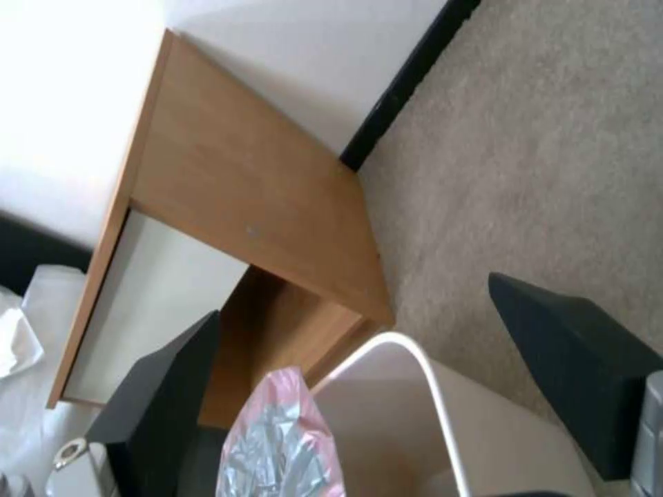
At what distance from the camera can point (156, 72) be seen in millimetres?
471

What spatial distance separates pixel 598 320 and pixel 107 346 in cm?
56.6

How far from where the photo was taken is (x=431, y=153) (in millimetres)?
617

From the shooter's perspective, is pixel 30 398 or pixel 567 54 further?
pixel 30 398

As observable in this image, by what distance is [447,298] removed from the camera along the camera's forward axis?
0.52 meters

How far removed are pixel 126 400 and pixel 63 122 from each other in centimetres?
72.5

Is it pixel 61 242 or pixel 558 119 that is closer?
pixel 558 119

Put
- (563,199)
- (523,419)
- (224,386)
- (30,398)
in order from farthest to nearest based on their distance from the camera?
(224,386) > (30,398) > (563,199) > (523,419)

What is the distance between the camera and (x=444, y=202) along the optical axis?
0.57 meters

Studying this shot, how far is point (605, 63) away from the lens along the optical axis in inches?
16.73

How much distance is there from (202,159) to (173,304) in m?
0.15

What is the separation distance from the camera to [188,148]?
0.44m

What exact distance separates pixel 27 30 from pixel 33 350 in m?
0.41

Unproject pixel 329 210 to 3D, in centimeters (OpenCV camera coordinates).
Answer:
(-0.6, -5.3, 61.6)

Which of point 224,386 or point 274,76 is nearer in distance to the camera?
point 274,76

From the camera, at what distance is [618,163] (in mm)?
390

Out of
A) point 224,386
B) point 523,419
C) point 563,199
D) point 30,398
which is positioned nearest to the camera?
point 523,419

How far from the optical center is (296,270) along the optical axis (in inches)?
18.72

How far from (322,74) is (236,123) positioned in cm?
19.4

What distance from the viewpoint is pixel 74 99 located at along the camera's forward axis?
59.5 centimetres

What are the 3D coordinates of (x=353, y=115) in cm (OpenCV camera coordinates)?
(4.4, -21.1, 70.2)

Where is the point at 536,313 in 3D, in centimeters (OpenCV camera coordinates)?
(6.2, 1.4, 10.1)
